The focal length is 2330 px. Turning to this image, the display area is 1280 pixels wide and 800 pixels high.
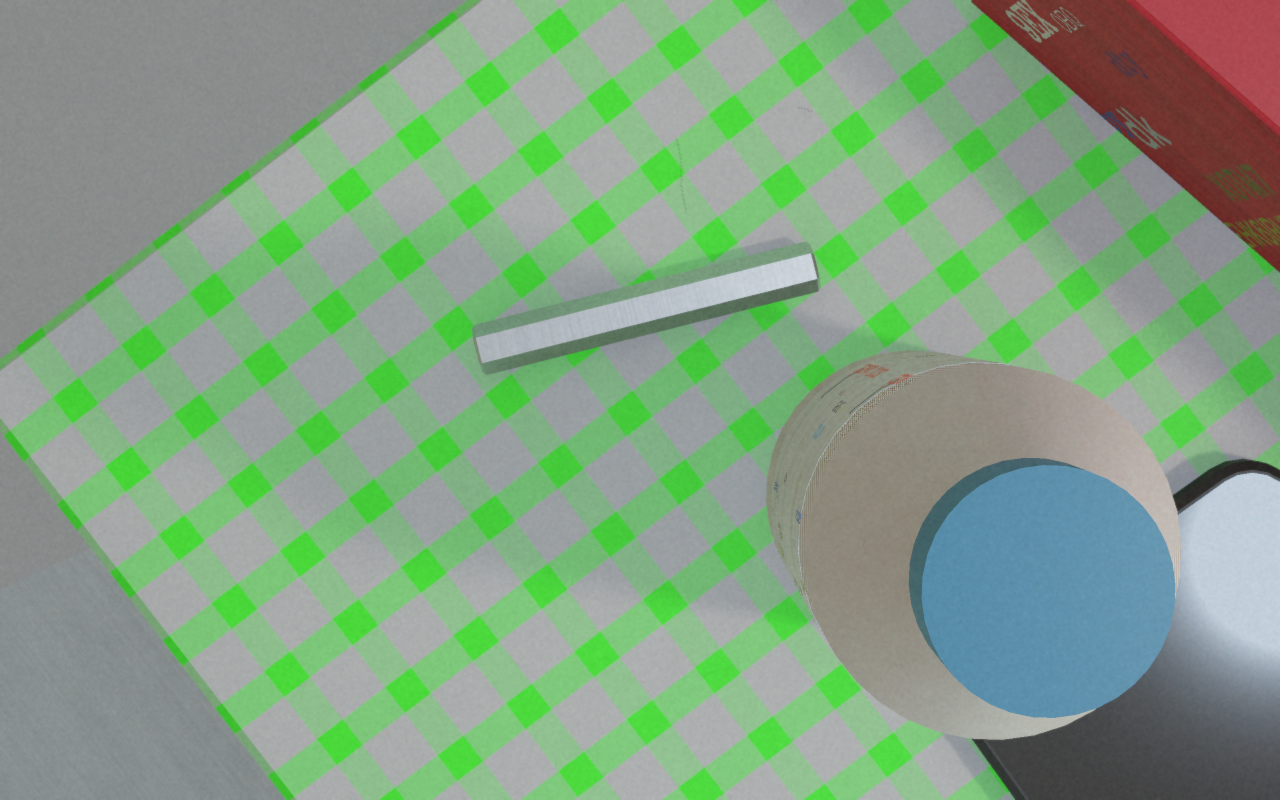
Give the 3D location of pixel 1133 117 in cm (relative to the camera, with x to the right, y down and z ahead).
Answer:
(8.3, -4.7, 39.1)

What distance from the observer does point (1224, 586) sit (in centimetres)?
40.5

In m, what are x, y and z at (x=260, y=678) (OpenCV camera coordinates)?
(-0.067, 0.049, 0.414)

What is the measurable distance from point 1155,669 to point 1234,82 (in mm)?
118

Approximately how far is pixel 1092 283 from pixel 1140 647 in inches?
5.76

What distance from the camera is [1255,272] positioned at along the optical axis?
41.1 centimetres

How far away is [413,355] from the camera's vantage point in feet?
1.35

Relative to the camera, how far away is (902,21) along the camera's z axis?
0.41 metres

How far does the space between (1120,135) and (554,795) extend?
15.4 centimetres

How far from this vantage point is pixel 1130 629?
27.5cm

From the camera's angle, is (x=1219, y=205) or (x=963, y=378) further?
(x=1219, y=205)

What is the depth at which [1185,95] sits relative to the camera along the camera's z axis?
1.157 feet

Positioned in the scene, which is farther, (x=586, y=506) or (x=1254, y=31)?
(x=586, y=506)

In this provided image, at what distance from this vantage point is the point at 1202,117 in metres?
0.36

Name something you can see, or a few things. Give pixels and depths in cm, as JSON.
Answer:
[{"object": "bottle", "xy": [976, 540], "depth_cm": 27.4}]

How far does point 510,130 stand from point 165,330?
70mm

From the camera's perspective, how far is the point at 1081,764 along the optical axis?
40.6cm

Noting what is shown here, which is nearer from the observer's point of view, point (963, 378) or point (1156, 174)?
point (963, 378)
